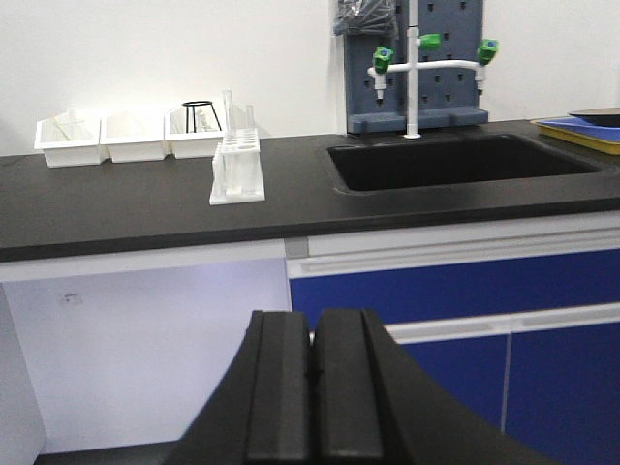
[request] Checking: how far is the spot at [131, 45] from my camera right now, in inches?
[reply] 53.0
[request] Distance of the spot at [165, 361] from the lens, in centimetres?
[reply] 124.4
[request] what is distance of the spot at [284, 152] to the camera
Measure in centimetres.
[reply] 124.9
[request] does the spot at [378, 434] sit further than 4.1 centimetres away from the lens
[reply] yes
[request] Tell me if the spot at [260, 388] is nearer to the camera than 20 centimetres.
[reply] yes
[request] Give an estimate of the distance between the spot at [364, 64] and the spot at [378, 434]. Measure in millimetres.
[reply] 1393
